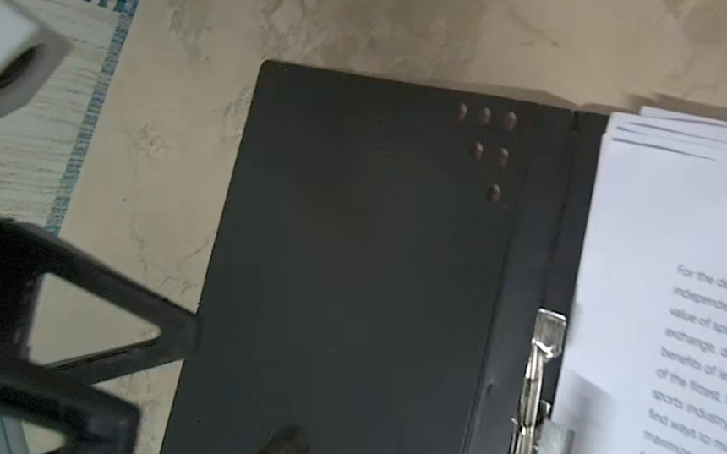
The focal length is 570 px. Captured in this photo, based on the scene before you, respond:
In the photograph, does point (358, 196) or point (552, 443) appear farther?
point (358, 196)

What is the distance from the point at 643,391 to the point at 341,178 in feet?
0.63

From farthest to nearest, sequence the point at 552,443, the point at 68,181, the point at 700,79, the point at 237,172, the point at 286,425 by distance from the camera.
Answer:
the point at 68,181
the point at 237,172
the point at 286,425
the point at 552,443
the point at 700,79

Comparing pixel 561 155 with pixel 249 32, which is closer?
pixel 561 155

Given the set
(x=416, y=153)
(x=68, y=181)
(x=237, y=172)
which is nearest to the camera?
(x=416, y=153)

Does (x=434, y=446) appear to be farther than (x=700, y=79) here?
Yes

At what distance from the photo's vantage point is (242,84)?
0.43 metres

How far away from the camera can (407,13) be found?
30.1cm

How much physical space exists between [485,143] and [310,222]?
12.9 centimetres

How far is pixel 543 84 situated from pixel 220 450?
283mm

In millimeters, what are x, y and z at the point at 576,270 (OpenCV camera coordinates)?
(81, 16, 211)

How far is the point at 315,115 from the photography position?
354 mm

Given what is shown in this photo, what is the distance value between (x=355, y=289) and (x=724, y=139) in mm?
196

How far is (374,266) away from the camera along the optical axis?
11.93 inches

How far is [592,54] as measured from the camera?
212 mm

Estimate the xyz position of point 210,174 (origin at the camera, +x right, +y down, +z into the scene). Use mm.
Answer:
(-100, -38, 445)

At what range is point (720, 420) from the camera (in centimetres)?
16.8

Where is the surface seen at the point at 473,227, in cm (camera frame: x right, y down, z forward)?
(5.0, 0.0, 25.4)

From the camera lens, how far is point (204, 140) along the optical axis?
457mm

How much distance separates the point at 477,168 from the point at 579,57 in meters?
0.07

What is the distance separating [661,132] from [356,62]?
190mm

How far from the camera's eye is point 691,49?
180mm

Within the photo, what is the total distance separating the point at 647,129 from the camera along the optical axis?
7.49 inches
